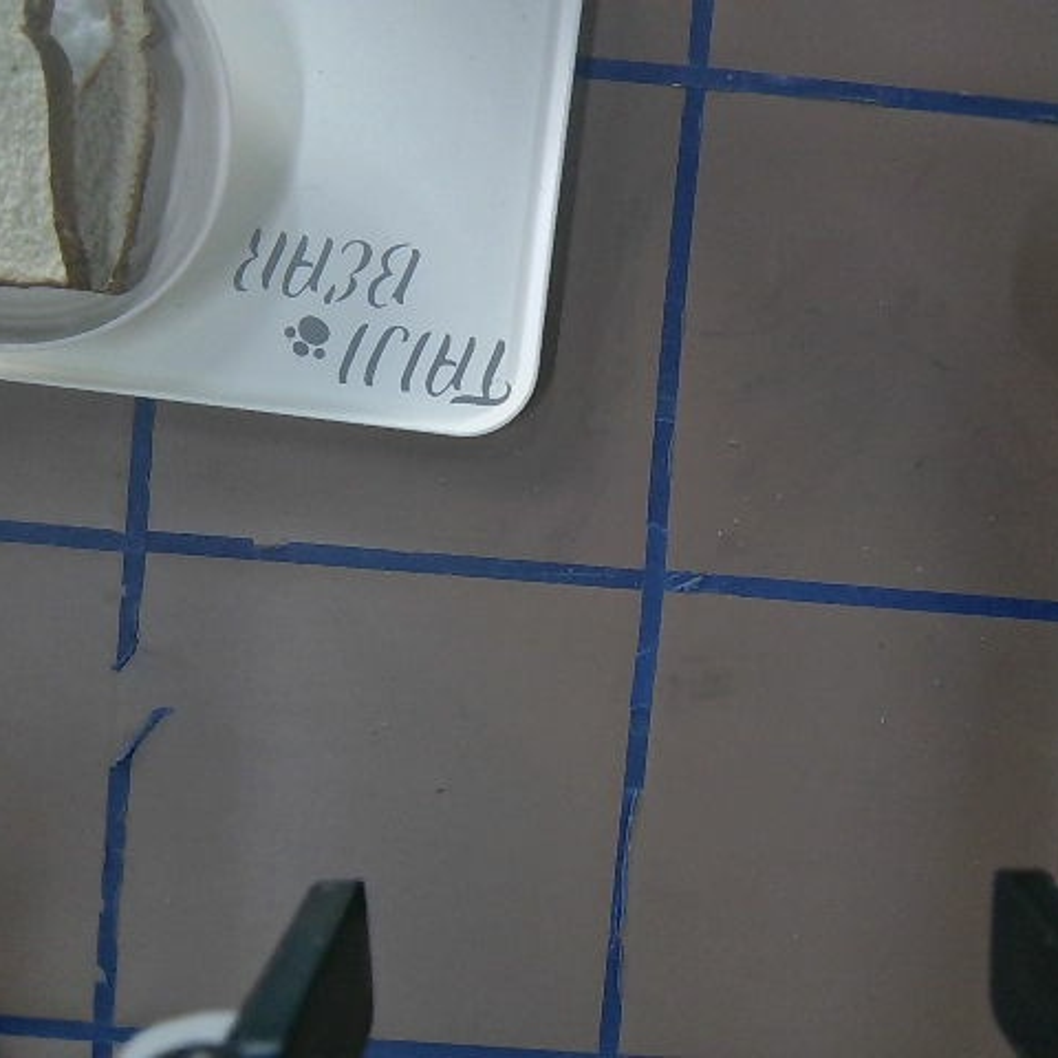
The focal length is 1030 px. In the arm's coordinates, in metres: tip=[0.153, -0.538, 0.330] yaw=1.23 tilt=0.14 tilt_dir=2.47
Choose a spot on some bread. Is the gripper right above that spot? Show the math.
Bread: pixel (16, 98)
Spot straight below the gripper: (595, 662)
Gap right in the image ≈ -0.230 m
Gap up in the image ≈ 0.240 m
Image right, in the arm's axes = (cos(yaw), sin(yaw)) = (cos(1.23), sin(1.23)) = (0.334, 0.942)
Image up, in the arm's axes = (-sin(yaw), cos(yaw)) = (-0.942, 0.334)
Move = gap right * image right + gap up * image up = -0.230 * (0.334, 0.942) + 0.240 * (-0.942, 0.334) = (-0.303, -0.137) m
New position = tip + move = (0.153, -0.538) + (-0.303, -0.137) = (-0.150, -0.675) m
Length of the move = sqrt((-0.303)^2 + (-0.137)^2) = 0.333 m
Lined up (within 0.02 m)? 0.333 >= 0.02, so no
